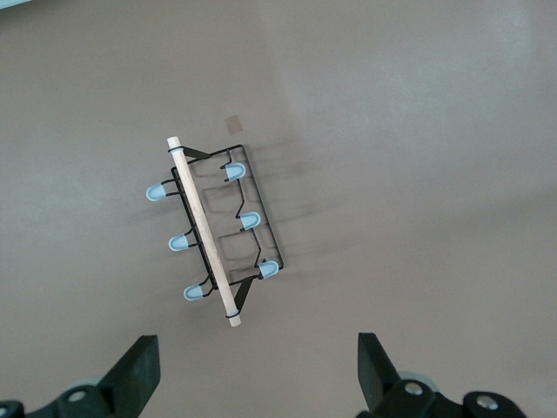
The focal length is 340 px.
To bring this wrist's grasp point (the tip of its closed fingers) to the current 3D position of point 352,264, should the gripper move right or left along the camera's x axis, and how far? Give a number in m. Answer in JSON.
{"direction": "right", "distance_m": 0.135}

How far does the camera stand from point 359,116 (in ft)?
1.869

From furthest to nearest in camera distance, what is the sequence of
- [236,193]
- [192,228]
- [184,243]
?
1. [236,193]
2. [192,228]
3. [184,243]

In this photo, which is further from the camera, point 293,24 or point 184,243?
point 293,24

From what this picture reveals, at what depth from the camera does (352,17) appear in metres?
0.553

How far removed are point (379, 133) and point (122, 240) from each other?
486 millimetres

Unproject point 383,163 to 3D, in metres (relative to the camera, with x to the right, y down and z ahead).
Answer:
(0.175, -0.085, 0.577)

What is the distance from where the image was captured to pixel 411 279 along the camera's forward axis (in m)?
0.597

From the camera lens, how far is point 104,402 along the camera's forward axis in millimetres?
102

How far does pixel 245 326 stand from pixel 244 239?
0.162 meters

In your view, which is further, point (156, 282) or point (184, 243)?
point (156, 282)

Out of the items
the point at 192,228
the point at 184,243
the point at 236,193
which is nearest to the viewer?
the point at 184,243

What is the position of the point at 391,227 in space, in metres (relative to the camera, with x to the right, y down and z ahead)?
(0.192, 0.026, 0.589)

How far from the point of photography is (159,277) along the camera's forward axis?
0.604m

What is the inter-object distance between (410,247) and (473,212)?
0.125 m

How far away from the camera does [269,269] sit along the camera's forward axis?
53.9 centimetres

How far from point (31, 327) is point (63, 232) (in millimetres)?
192

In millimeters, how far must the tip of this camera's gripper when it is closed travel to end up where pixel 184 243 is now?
308

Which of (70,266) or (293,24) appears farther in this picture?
(70,266)

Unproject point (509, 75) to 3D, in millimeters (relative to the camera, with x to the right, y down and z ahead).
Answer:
(382, -230, 558)

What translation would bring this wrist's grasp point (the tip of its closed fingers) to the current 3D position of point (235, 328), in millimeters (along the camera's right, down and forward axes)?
(-73, 148, 448)

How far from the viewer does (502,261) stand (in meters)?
0.591

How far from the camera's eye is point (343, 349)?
2.010 ft

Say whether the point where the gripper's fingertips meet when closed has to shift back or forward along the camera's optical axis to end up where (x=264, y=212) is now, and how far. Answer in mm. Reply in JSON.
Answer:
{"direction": "forward", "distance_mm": 425}

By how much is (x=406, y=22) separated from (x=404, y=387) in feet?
1.982

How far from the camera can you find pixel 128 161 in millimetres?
583

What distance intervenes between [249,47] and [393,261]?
1.452 ft
